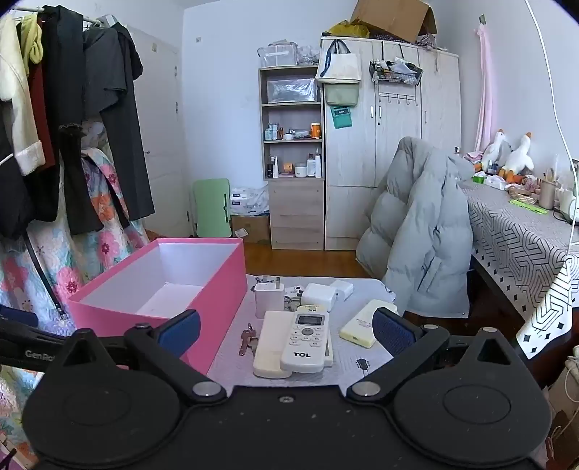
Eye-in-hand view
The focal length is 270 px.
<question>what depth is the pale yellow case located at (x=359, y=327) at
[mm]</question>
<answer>398 mm</answer>
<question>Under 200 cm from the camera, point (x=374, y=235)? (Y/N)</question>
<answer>Y</answer>
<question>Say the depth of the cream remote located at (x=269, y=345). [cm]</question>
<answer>36.5 cm</answer>
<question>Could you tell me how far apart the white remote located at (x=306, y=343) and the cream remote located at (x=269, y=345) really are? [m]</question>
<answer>0.056 m</answer>
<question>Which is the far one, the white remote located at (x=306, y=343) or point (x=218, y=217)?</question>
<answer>point (x=218, y=217)</answer>
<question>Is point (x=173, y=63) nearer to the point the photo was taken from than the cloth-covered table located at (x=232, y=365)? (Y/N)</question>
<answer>N</answer>
